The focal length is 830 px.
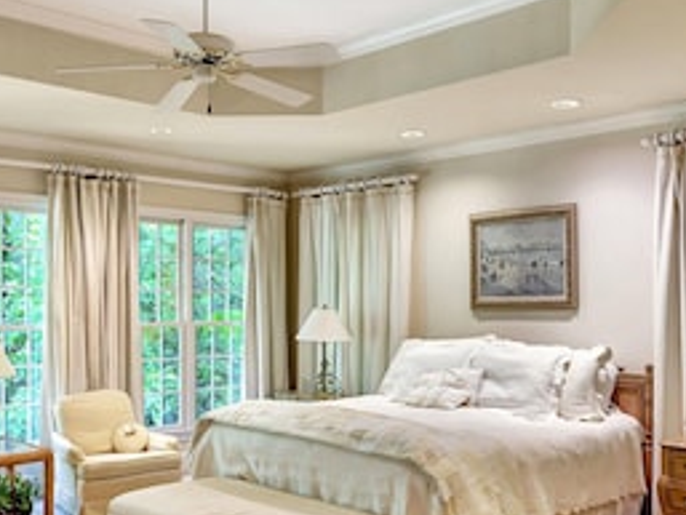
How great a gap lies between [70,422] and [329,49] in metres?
2.90

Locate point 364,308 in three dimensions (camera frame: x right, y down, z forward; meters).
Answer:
(0.16, 0.42, 6.75)

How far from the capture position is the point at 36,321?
5917 millimetres

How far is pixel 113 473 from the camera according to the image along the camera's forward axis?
16.9 feet

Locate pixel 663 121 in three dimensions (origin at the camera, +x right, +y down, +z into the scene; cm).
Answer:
(193, -82, 521)

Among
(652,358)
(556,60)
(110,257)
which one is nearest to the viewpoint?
(556,60)

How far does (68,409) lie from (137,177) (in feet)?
6.35

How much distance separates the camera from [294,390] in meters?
7.39

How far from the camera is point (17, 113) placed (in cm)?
514

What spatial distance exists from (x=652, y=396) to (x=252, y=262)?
3.50 meters

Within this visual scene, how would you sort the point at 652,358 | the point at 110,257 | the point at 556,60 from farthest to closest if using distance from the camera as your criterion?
the point at 110,257, the point at 652,358, the point at 556,60

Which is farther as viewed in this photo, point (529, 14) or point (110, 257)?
point (110, 257)

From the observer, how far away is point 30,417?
587 centimetres

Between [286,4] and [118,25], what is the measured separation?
986 millimetres

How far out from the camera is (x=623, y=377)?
204 inches

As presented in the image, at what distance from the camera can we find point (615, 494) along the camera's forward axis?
4.64 meters

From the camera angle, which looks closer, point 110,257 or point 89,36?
point 89,36

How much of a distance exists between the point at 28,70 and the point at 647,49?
10.1 ft

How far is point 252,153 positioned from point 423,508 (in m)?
3.66

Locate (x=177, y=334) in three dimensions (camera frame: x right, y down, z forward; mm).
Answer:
(-1386, 648, 6817)

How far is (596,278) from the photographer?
5500mm

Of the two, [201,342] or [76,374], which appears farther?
[201,342]

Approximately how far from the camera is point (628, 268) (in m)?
5.34
